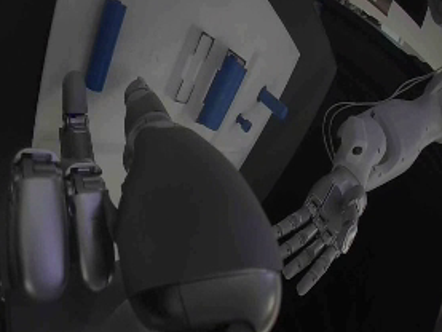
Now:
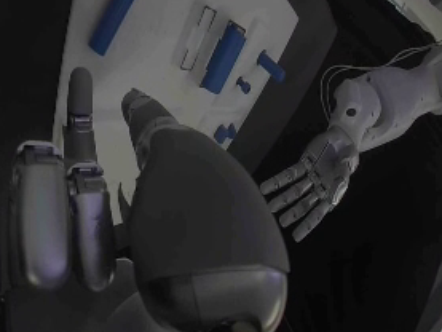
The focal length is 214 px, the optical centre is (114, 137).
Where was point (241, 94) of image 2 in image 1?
[241, 133]
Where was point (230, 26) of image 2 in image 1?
[229, 56]
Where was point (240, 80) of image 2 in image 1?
[240, 117]
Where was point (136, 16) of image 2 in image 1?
[125, 39]
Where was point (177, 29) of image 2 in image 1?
[172, 57]
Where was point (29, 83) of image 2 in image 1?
[4, 106]
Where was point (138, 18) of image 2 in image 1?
[127, 41]
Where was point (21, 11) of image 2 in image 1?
out of view
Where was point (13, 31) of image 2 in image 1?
out of view
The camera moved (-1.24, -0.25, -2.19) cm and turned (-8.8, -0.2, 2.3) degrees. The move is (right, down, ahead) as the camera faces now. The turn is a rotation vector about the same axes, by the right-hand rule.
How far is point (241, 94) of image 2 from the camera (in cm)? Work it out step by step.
Same point in image 1: (241, 133)
Lens distortion: too large to triangulate
Depth by eye ≈ 32.5 cm
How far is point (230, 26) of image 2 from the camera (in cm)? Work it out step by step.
Same point in image 1: (229, 56)
Lens distortion: too large to triangulate
Depth by eye ≈ 19.5 cm
